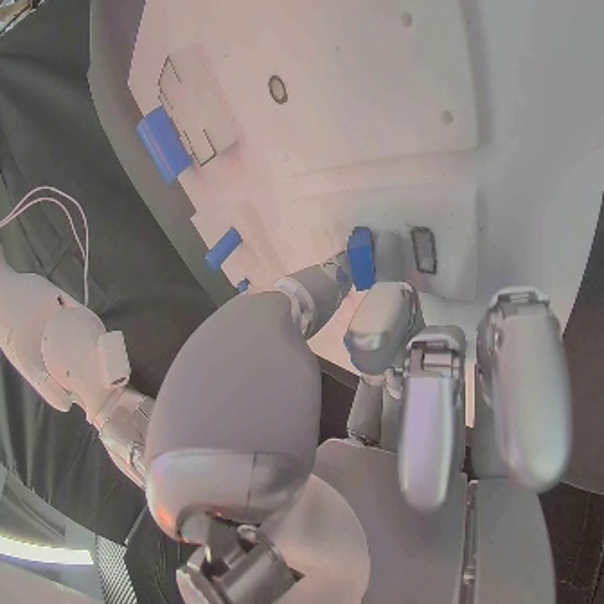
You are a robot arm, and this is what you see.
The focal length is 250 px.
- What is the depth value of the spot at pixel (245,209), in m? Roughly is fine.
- Approx. 0.21m.
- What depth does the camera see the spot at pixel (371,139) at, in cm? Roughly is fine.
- Approx. 9cm.
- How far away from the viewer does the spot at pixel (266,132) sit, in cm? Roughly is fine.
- Approx. 14cm.
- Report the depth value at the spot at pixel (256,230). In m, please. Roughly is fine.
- Approx. 0.22m.
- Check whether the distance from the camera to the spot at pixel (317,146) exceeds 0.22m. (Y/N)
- N.
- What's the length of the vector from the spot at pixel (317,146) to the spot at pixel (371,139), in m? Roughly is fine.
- Approx. 0.03m.
